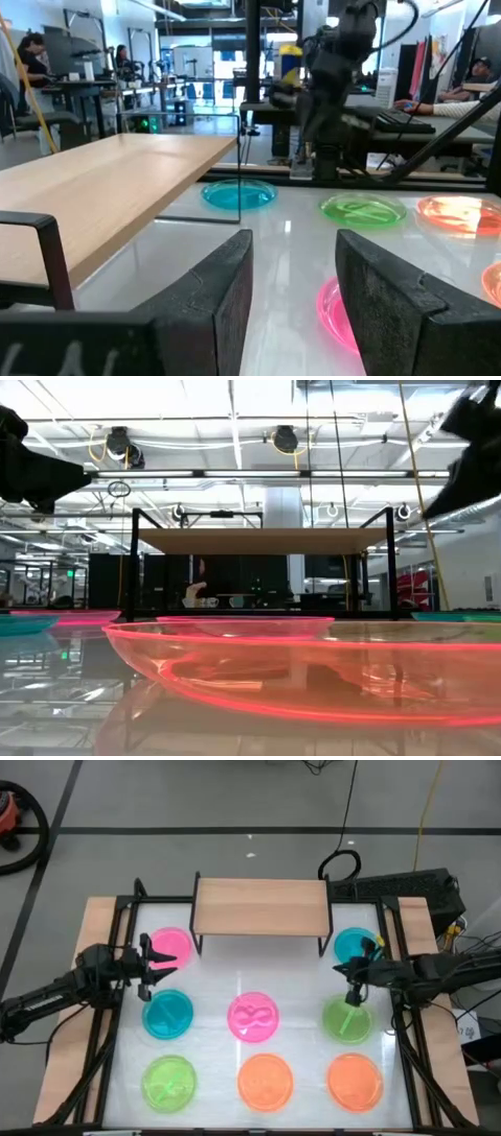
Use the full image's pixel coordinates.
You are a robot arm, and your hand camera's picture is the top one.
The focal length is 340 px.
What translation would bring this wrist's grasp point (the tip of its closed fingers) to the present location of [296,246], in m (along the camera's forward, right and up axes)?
(0.384, 0.054, -0.065)

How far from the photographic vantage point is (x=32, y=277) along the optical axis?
17.1cm

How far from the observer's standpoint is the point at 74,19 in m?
4.414

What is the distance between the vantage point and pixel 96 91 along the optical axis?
3600 millimetres

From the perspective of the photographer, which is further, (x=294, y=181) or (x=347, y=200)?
(x=294, y=181)

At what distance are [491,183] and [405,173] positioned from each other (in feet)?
0.584

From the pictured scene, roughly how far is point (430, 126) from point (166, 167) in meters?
0.942

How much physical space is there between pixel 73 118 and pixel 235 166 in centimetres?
232.6

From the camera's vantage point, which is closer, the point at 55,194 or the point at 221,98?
the point at 55,194

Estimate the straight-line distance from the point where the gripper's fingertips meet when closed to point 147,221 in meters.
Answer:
0.161

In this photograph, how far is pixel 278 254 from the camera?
1.546 feet

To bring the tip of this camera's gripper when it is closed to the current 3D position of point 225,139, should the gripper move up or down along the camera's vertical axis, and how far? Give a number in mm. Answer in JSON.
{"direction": "up", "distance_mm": 93}

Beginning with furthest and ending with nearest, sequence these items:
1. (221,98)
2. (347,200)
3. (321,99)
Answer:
(221,98), (347,200), (321,99)

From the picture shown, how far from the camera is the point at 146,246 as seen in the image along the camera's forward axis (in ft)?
1.647

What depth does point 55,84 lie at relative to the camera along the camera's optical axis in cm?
338.7

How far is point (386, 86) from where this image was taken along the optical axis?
3.114 m

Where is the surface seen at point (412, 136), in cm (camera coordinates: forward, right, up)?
(100.2, 49.3, 15.4)

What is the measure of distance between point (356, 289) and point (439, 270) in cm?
40.6

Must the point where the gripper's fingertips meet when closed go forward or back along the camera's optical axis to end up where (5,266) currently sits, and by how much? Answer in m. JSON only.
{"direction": "forward", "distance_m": 0.071}

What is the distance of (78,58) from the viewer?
141.92 inches

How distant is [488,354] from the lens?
4.1cm

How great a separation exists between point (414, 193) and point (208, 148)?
1.579ft

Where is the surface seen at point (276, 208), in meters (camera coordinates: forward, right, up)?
(0.629, 0.050, -0.038)

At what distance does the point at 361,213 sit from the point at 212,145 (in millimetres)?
296

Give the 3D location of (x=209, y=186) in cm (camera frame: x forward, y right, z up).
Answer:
(72.4, -8.4, 0.3)

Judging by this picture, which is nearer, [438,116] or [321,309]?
[321,309]

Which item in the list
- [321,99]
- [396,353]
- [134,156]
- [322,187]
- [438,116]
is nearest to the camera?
[396,353]
